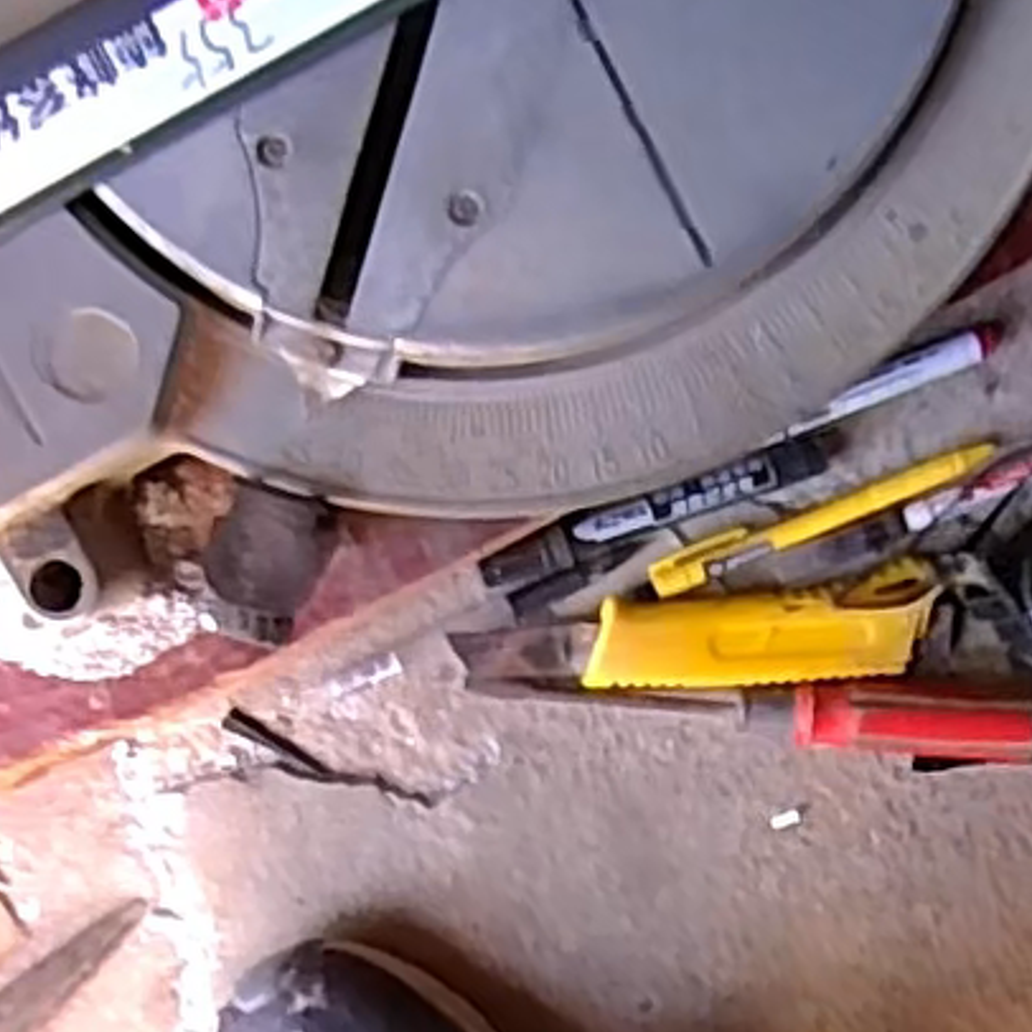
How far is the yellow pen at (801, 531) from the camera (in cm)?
53.3
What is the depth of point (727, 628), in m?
0.52
